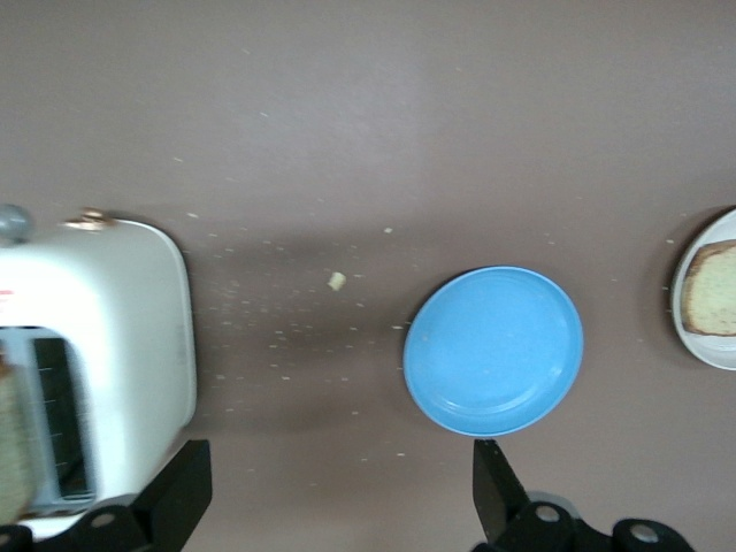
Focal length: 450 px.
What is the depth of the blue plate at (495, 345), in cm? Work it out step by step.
Physical size ≈ 19.9 cm
Opposite edges: (428, 416), (558, 286)
Size in the image = √((558 - 428)² + (416 - 286)²) = 184 px
Distance from the camera = focal length · physical size / size in the image = 450 · 19.9 / 184 = 48.7 cm
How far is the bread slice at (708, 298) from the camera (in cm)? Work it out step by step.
Physical size ≈ 10.3 cm
Opposite edges: (708, 245), (708, 335)
Size in the image = 335 - 245 = 90 px
Distance from the camera = focal length · physical size / size in the image = 450 · 10.3 / 90 = 51.5 cm
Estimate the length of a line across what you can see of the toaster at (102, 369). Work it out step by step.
Physical size ≈ 16.1 cm
Opposite edges: (15, 379), (193, 360)
Size in the image = √((193 - 15)² + (379 - 360)²) = 179 px
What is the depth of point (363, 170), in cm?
44.6
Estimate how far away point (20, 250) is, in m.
0.293
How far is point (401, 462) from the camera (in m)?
0.531
